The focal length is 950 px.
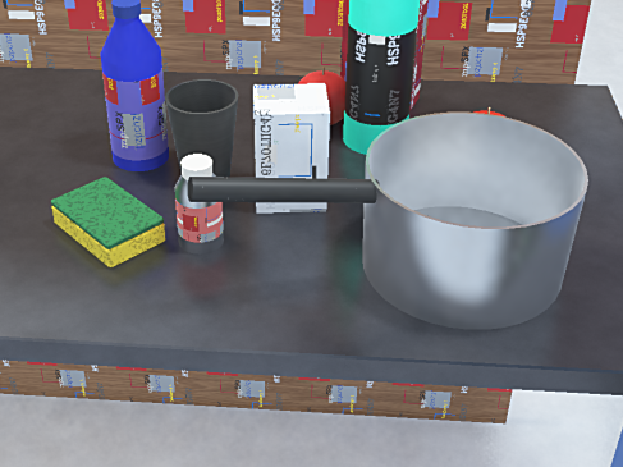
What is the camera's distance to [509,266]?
831 mm

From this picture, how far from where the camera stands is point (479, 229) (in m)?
0.80

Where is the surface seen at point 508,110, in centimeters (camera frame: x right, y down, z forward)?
(24.6, -15.4, 120.4)

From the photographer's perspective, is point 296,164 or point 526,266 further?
point 296,164

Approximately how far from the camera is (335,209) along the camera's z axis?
3.356ft

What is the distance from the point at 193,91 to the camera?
104.7 centimetres

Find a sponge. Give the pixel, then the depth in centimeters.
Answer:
(108, 221), 94.6 centimeters

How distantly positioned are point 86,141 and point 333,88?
0.30 metres

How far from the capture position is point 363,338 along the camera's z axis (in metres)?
0.86

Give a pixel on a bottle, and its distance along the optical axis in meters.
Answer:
(197, 216), 0.926 meters

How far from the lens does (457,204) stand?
1023 mm

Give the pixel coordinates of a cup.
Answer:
[204,127]

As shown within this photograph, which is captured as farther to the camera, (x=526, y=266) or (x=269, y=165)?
(x=269, y=165)

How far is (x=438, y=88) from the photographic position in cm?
124.8

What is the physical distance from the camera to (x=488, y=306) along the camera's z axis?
0.86m

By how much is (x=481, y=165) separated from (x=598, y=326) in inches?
8.19

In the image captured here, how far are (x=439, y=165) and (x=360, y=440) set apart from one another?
1.02 metres

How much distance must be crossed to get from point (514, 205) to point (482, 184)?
0.127ft

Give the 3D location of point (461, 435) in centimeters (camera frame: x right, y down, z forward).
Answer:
(29.6, 40.0, 191.0)
